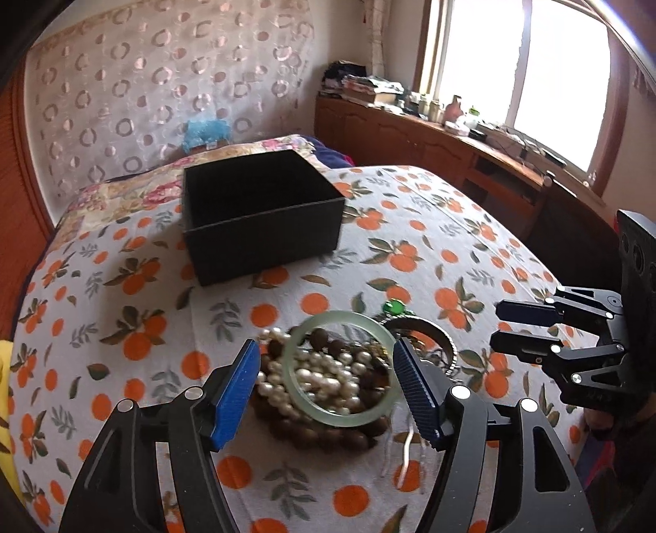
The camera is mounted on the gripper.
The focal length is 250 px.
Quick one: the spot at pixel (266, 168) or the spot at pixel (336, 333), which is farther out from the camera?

the spot at pixel (266, 168)

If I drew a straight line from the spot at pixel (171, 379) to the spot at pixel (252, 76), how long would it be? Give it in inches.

84.1 in

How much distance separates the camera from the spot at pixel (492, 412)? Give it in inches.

2.5 in

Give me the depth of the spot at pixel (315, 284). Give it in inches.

8.1 in

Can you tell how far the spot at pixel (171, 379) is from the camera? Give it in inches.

5.3 in

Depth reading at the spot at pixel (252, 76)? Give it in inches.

56.1 in

